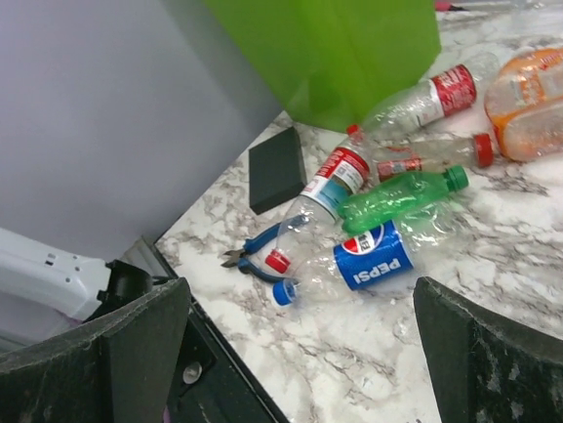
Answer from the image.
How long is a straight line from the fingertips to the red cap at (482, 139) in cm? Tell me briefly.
The red cap at (482, 139) is 40.2 cm away.
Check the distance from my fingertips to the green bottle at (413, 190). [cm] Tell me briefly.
33.4 cm from the fingertips.
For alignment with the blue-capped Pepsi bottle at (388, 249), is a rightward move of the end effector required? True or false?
true
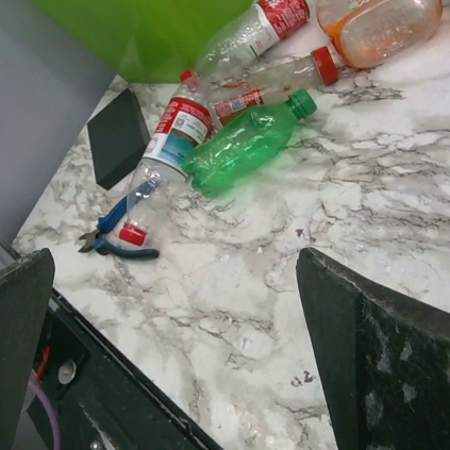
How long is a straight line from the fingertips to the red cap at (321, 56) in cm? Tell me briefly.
The red cap at (321, 56) is 38.4 cm away.
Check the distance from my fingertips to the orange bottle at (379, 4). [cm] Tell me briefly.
38.3 cm from the fingertips.
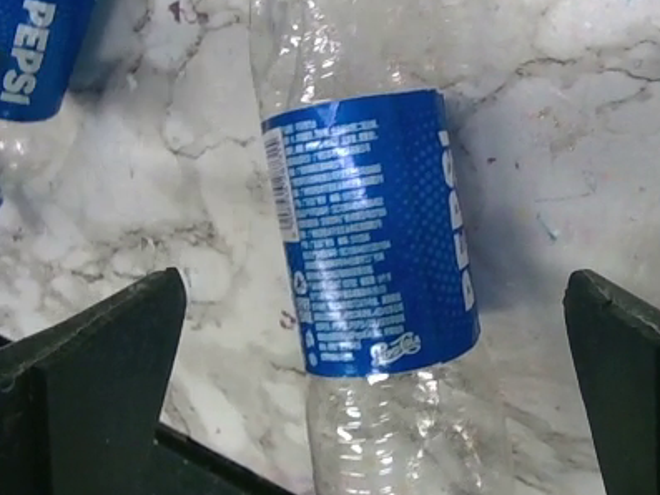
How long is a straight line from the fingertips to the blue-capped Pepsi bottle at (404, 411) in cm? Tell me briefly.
The blue-capped Pepsi bottle at (404, 411) is 6.1 cm away.
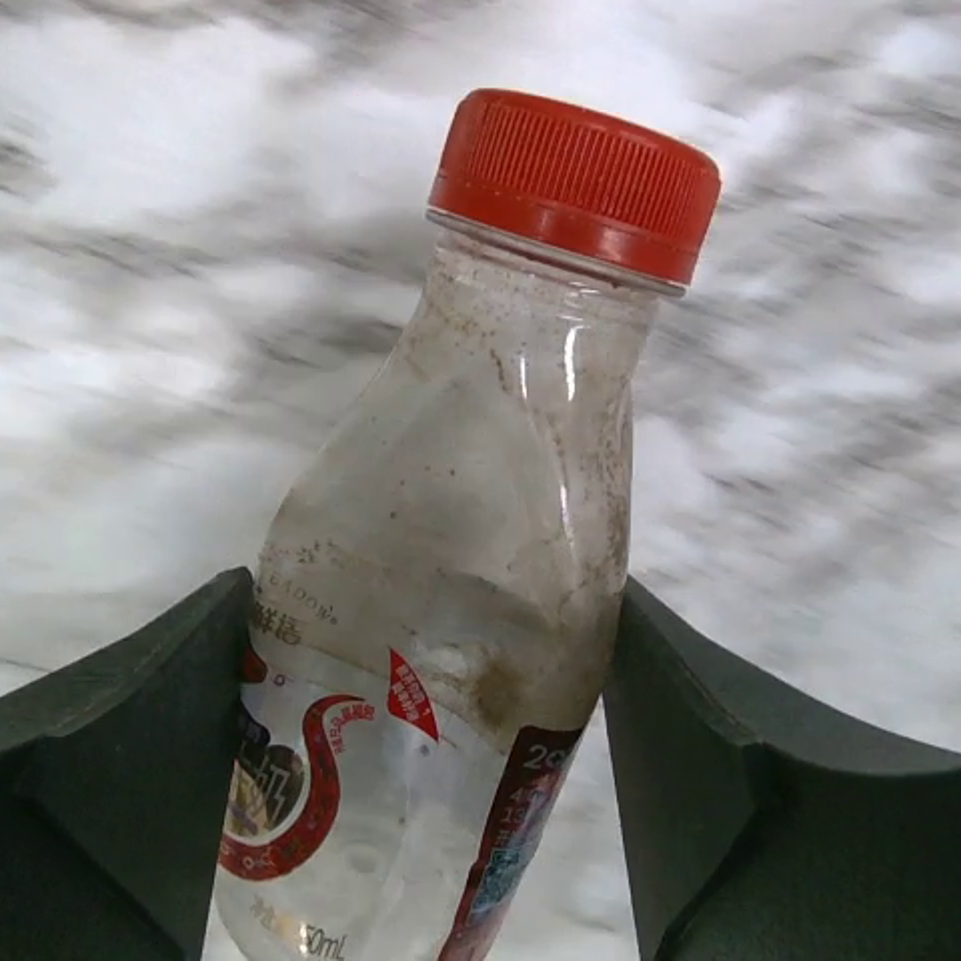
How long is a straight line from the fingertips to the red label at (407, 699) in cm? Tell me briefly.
The red label at (407, 699) is 3.8 cm away.
